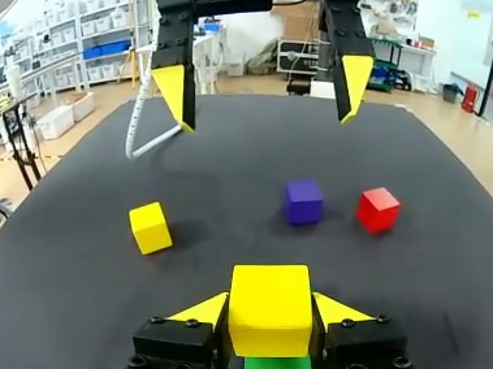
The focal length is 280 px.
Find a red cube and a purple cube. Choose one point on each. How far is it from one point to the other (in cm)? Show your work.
Red cube: at (377, 212), depth ≈ 24.7 cm
Purple cube: at (305, 200), depth ≈ 25.3 cm
Difference in the image plane ≈ 7.0 cm
Depth difference = 25.3 - 24.7 = 0.6 cm
Total distance = sqrt(difference in the image plane^2 + depth difference^2) = sqrt(7.0^2 + 0.6^2) = 7.0 cm
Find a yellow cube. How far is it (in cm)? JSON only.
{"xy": [269, 298], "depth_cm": 10.0}
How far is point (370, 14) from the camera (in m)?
3.444
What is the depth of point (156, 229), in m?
0.216
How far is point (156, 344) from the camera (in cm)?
6.5
